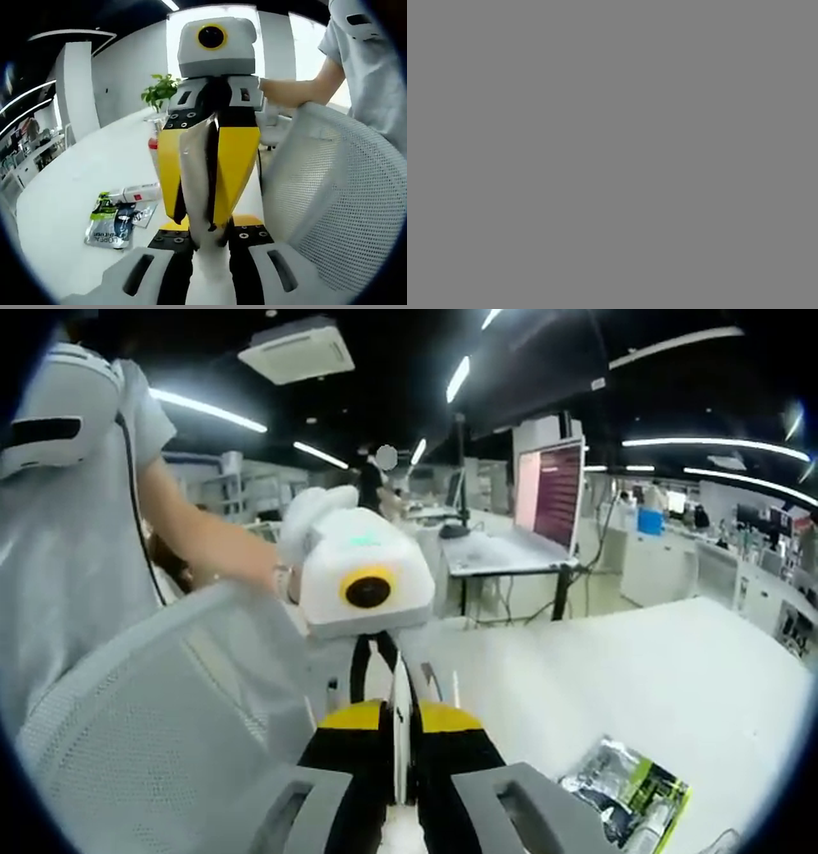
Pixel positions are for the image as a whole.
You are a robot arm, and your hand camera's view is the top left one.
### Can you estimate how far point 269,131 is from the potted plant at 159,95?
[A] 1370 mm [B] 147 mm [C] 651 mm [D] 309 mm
[A] 1370 mm

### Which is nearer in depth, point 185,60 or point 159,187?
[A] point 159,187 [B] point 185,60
[B] point 185,60

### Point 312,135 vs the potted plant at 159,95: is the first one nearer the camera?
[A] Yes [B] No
[A] Yes

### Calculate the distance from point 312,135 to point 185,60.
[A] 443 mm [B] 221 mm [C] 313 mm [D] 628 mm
[B] 221 mm

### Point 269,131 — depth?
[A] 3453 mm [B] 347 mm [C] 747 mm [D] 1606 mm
[D] 1606 mm

